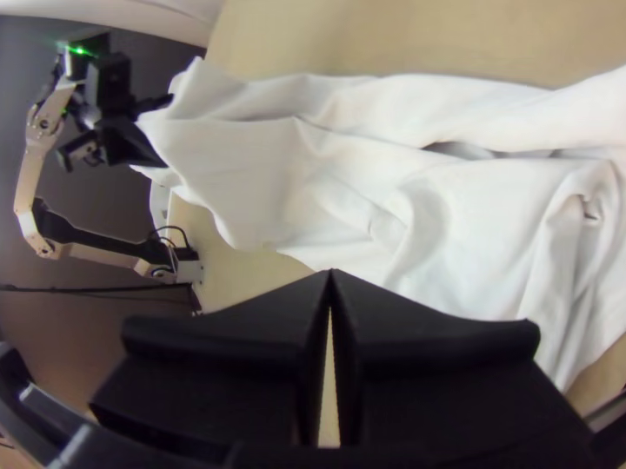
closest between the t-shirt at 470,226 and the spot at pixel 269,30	the t-shirt at 470,226
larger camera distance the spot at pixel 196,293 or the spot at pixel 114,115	the spot at pixel 196,293
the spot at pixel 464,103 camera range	17.9 cm
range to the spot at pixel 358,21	28.2 cm
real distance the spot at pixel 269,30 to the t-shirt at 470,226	46.6 cm
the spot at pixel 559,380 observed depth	13.5 cm
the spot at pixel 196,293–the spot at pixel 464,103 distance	68.5 cm
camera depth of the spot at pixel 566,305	13.2 cm
